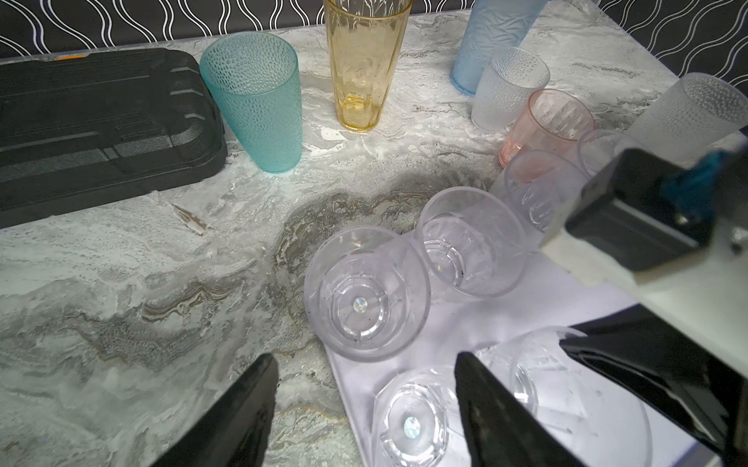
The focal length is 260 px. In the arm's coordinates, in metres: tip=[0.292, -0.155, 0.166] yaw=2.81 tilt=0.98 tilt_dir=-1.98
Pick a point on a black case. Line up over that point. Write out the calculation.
Black case: at (113, 127)
Spot straight below the gripper: (349, 371)
Offset right in the picture ≈ -0.222 m
Offset up in the picture ≈ 0.181 m
Picture right, in the arm's axes = (cos(yaw), sin(yaw)) = (cos(2.81), sin(2.81)) = (-0.946, 0.326)
Picture up, in the arm's axes = (-sin(yaw), cos(yaw)) = (-0.326, -0.946)
Move = offset right * picture right + offset up * picture up = -0.222 * (-0.946, 0.326) + 0.181 * (-0.326, -0.946) = (0.151, -0.244) m
Target = tip + move = (0.292, -0.155) + (0.151, -0.244) = (0.443, -0.399) m
Length of the move = sqrt(0.151^2 + (-0.244)^2) = 0.287 m
Lined up to begin with (within 0.02 m)? 0.287 >= 0.02, so no
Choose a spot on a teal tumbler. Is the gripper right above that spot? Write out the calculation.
Teal tumbler: at (250, 62)
Spot straight below the gripper: (349, 371)
Offset right in the picture ≈ -0.107 m
Offset up in the picture ≈ 0.243 m
Picture right, in the arm's axes = (cos(yaw), sin(yaw)) = (cos(2.81), sin(2.81)) = (-0.946, 0.326)
Picture up, in the arm's axes = (-sin(yaw), cos(yaw)) = (-0.326, -0.946)
Move = offset right * picture right + offset up * picture up = -0.107 * (-0.946, 0.326) + 0.243 * (-0.326, -0.946) = (0.022, -0.265) m
Target = tip + move = (0.292, -0.155) + (0.022, -0.265) = (0.314, -0.420) m
Length of the move = sqrt(0.022^2 + (-0.265)^2) = 0.266 m
Lined up (within 0.02 m)? 0.266 >= 0.02, so no
